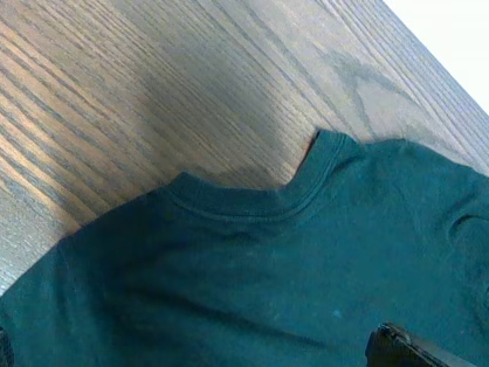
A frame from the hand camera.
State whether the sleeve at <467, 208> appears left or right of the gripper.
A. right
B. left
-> A
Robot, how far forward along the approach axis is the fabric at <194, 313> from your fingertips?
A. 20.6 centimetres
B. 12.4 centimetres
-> B
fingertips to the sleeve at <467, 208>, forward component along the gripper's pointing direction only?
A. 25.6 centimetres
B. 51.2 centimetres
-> A
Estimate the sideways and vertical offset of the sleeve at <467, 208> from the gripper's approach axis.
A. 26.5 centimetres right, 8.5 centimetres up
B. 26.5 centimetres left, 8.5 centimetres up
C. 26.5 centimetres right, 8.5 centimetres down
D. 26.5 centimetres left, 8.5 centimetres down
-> C
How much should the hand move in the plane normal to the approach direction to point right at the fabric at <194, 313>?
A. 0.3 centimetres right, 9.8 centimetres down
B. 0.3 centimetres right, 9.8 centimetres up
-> A
